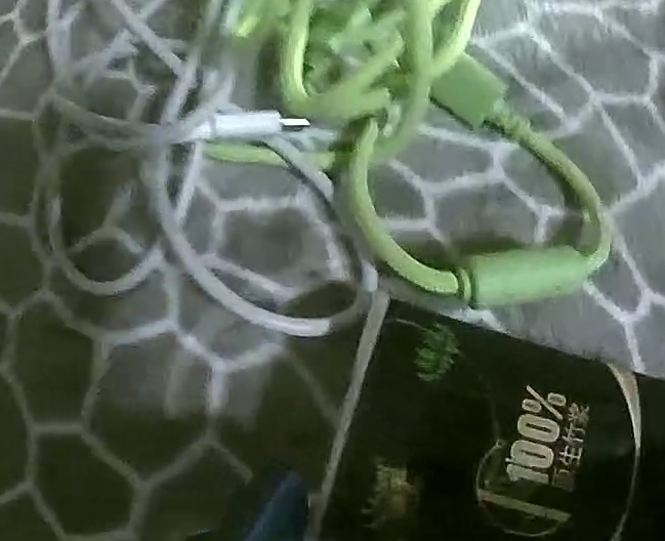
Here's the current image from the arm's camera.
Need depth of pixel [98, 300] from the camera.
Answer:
16.0cm
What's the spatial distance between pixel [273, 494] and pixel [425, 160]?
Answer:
9.8cm
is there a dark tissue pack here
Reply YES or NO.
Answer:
YES
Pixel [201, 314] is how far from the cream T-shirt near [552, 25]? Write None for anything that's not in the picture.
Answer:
None
